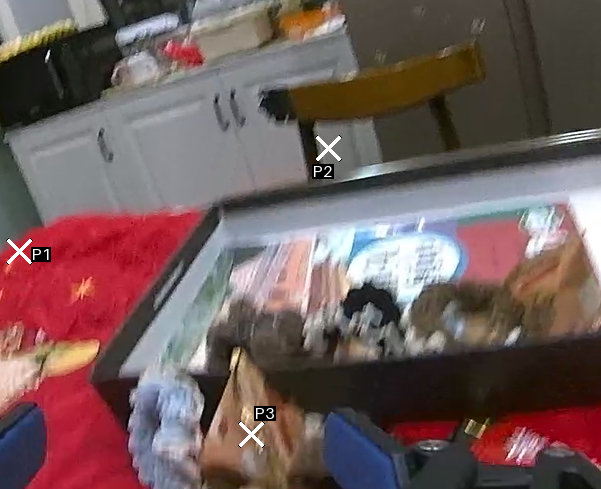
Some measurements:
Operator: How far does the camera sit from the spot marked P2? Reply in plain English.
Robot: Roughly 1.817 m.
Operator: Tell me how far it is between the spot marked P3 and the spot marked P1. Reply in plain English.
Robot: Around 0.508 m, point to point.
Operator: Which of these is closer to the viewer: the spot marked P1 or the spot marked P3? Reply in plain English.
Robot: the spot marked P3
